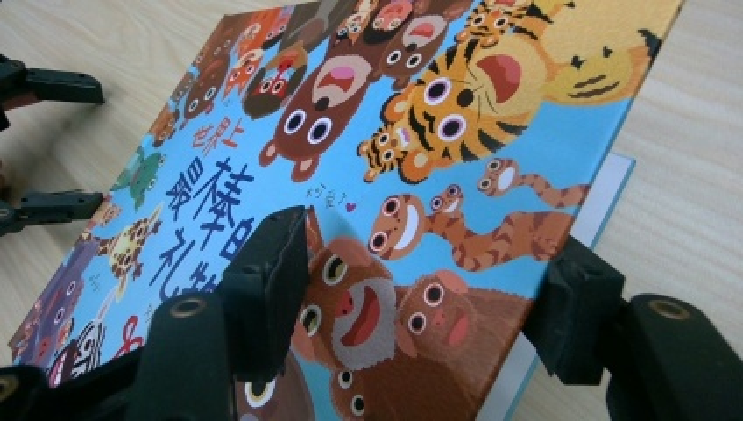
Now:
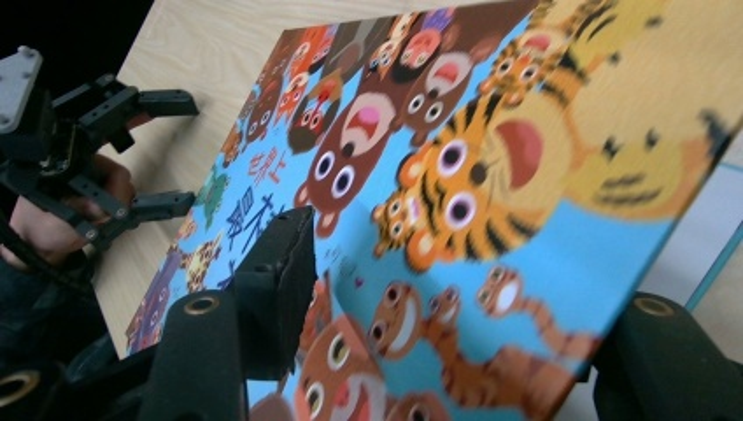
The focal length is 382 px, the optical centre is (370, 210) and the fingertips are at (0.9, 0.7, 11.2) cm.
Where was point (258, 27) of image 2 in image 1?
[198, 17]
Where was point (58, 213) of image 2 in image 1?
out of view
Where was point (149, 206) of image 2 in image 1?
[42, 206]
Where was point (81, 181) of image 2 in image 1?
out of view
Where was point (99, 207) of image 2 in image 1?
out of view
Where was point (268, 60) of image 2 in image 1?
[207, 43]
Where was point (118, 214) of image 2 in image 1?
[1, 214]
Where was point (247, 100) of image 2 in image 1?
[182, 82]
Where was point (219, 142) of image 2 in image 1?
[141, 128]
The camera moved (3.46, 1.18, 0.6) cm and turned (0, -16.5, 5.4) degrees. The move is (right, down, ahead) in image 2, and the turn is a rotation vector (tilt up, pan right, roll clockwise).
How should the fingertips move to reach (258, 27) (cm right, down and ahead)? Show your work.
Match in image 1: (198, 17)
Lens distortion: small
Corrected for the turn = (198, 17) rotated by (0, 16.5, -5.4) degrees = (303, 44)
Parallax in x = 303 - 258 = 45 px
Pixels from centre = 303 - 370 = -67 px
Depth = (focal length * move right - pixels from centre * move ahead) / parallax = (382 * 3.46 - (-67) * 0.6) / 45 = (1321.72 - (-40.2)) / 45 = 1361.92 / 45 = 30.3 cm
Right of the camera ~ -9.0 cm
Down from the camera ~ -14.6 cm
From the fingertips = (right, down, depth) - fingertips = (-9.0, -14.6, 30.3) - (0.9, 0.7, 11.2) = (-9.9, -15.3, 19.1) cm
If I closed now, would that point be between the fingertips? no
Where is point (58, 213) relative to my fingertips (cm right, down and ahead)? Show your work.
Match in image 1: out of view, so can't triangulate
Estimated depth ~ 25.0 cm
Right of the camera ~ -20.7 cm
Down from the camera ~ 0.2 cm
From the fingertips = (right, down, depth) - fingertips = (-20.7, 0.2, 25.0) - (0.9, 0.7, 11.2) = (-21.6, -0.5, 13.8) cm
If I closed now, would that point be between the fingertips? no
